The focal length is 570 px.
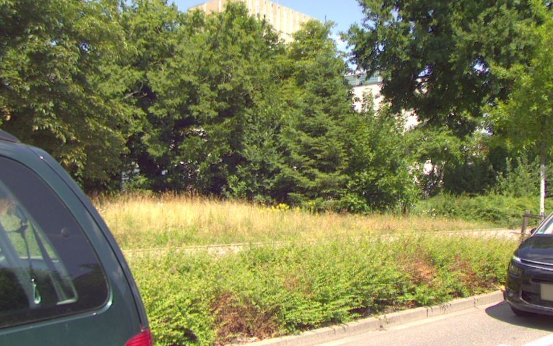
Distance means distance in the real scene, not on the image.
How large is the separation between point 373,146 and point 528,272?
1685cm

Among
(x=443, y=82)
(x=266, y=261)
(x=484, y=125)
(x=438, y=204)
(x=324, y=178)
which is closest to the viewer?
(x=266, y=261)

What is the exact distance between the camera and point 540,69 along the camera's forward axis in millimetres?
11842

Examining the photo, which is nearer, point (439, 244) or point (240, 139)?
point (439, 244)

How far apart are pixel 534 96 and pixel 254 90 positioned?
56.5 feet

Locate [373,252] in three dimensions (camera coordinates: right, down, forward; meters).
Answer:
(1.17, 0.93, 6.92)

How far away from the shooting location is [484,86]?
98.0ft

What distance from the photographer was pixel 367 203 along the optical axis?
2273cm

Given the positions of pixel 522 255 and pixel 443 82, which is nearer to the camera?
pixel 522 255

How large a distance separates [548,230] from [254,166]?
60.4 feet

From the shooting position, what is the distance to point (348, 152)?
24.6 metres

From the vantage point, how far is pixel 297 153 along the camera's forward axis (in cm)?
2308

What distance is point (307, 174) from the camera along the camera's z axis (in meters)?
23.5

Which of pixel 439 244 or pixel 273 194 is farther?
pixel 273 194

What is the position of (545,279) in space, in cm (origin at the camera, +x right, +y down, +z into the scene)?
(312, 120, 680)

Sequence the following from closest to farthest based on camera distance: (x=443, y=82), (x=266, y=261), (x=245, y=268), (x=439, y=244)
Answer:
1. (x=245, y=268)
2. (x=266, y=261)
3. (x=439, y=244)
4. (x=443, y=82)

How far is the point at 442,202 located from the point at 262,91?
11.6 meters

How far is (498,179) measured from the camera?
30152mm

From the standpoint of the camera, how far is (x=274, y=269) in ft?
21.0

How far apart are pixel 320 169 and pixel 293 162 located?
3.88 feet

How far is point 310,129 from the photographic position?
2488 centimetres

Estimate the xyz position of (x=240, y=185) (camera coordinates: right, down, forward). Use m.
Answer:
(-1.62, 0.55, 25.54)

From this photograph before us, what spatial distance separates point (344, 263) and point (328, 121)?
17.2 m
